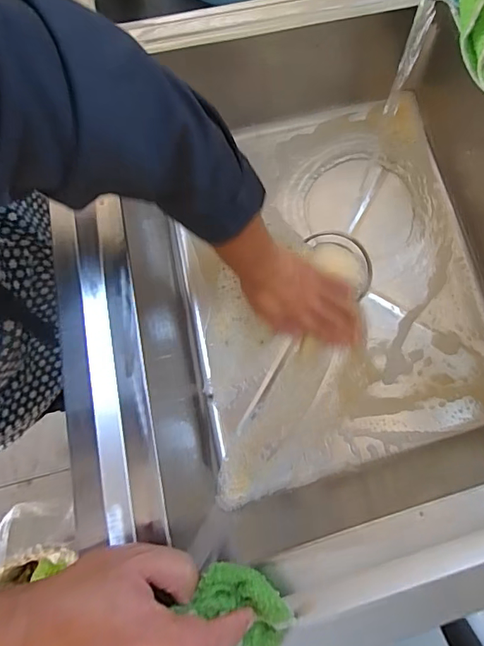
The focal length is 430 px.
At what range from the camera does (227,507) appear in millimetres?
552

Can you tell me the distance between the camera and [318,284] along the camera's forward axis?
0.532 m

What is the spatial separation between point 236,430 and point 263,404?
0.042 meters

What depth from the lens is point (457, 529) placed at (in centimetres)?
35.8

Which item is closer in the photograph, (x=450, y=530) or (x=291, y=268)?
(x=450, y=530)

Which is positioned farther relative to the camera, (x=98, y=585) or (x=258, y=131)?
(x=258, y=131)

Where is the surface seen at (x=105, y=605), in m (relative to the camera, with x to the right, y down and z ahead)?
(-0.079, 0.174, 0.346)

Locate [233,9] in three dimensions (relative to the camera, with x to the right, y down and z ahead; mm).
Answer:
(-10, -354, 429)

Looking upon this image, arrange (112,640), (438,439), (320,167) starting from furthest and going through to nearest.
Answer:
1. (320,167)
2. (438,439)
3. (112,640)

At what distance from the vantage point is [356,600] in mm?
366

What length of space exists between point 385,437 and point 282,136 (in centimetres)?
43.8

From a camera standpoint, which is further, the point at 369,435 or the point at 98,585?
the point at 369,435

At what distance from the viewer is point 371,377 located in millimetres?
556

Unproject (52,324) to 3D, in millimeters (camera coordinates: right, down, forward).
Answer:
(-239, -11, 645)

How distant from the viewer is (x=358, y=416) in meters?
0.557

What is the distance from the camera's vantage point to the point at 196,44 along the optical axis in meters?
0.434

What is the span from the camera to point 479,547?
0.348 metres

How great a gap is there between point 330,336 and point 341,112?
334 mm

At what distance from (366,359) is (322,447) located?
0.386 ft

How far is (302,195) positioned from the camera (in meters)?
0.591

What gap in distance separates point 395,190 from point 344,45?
214mm

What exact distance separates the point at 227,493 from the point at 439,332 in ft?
1.064

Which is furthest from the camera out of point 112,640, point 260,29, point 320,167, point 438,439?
point 320,167
